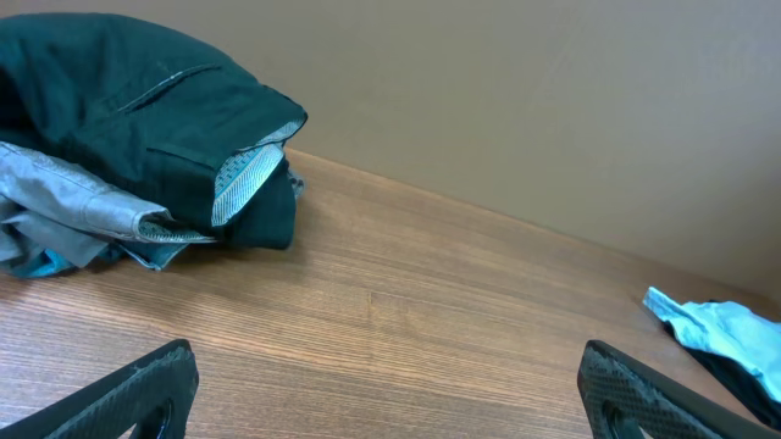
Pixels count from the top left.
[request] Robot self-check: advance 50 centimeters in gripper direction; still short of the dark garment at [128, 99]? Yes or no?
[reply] No
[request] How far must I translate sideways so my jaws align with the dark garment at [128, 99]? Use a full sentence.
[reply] The sideways correction needed to align the end effector with the dark garment at [128, 99] is 20.4 centimeters left.
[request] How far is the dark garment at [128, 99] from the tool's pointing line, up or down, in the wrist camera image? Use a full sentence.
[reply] Viewed through the wrist-mounted camera, the dark garment at [128, 99] is displaced vertically from the gripper's boresight by 2.2 centimeters up.
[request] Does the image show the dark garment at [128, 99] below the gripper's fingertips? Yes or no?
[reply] No.
